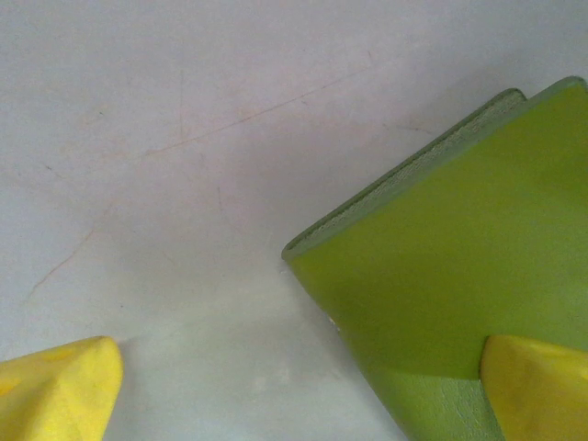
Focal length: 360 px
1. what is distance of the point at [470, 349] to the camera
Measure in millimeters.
About 88 mm
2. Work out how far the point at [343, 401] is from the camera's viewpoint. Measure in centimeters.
About 10.7 cm
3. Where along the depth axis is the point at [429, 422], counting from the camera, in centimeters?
About 9.2 cm
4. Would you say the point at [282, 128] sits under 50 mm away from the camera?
No
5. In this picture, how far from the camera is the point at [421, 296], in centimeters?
About 8.5 cm
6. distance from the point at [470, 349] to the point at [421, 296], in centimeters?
About 1.9 cm
